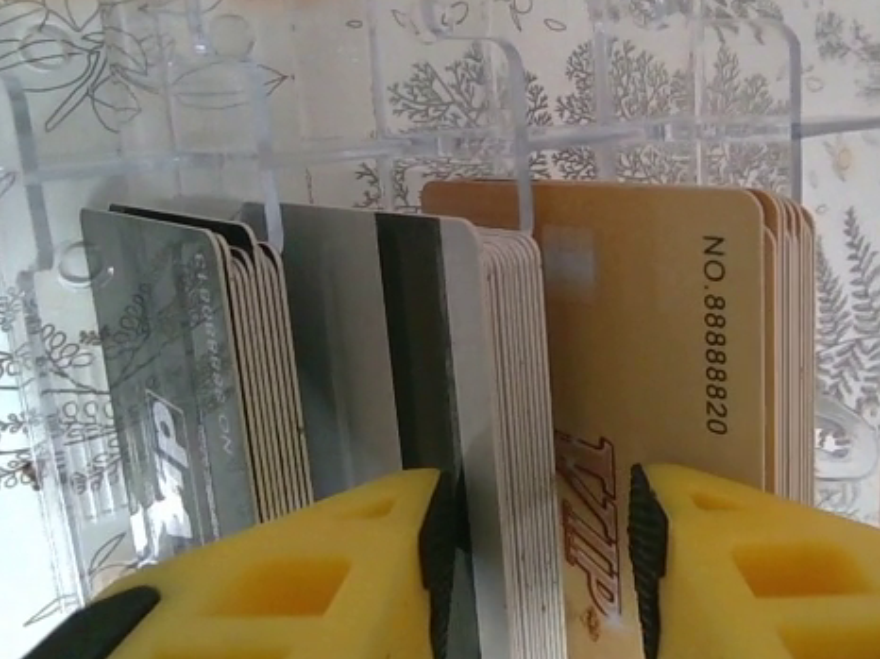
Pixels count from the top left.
Input: Moving left or right — which one takes the gripper away from the tan card located at x=680, y=316?
Output: left
Input: Name the horizontal direction in the image that the grey striped card located at x=359, y=335 should be moved to align with the gripper.
Output: right
Input: Looking at the photo, should the gripper move up or down to decrease its distance from the grey striped card located at x=359, y=335?
Output: up
